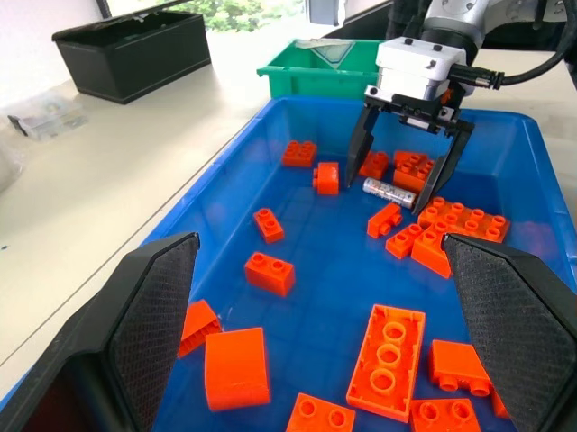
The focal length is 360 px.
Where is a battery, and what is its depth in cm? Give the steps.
Position in the image: (385, 191)
Opposite edges: (364, 182), (414, 202)
Apparent size = √((414 − 364)² + (202 − 182)²) = 54 px
Physical size ≈ 4.4 cm
Depth = focal length × physical size / apparent size = 360 × 4.4 / 54 = 29.3 cm
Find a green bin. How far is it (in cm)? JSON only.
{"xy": [349, 83], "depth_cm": 35.2}
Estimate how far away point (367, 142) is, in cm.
29.7
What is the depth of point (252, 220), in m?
0.29
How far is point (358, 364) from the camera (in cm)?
18.6
